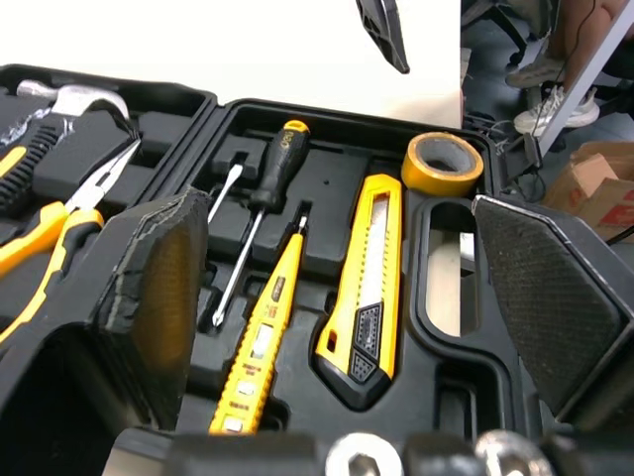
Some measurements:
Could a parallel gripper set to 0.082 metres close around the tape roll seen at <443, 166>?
yes
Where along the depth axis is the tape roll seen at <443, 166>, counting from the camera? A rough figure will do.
roughly 10 inches
